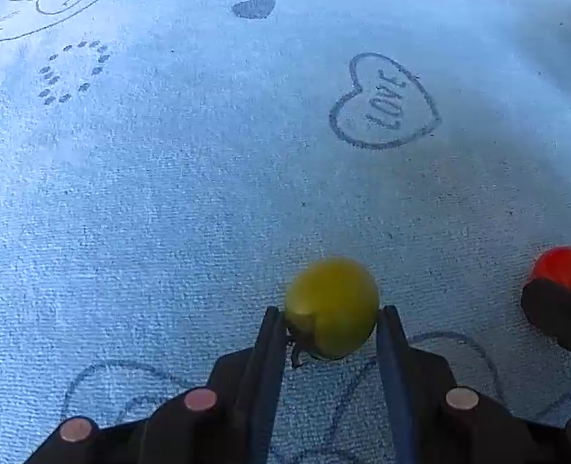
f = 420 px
The estimated depth of the spot at (x=321, y=48) from the camera is 24 cm.
From the lens, the spot at (x=251, y=436) is about 8 cm away.
From the spot at (x=104, y=145) to the spot at (x=373, y=134) it is 13 cm.
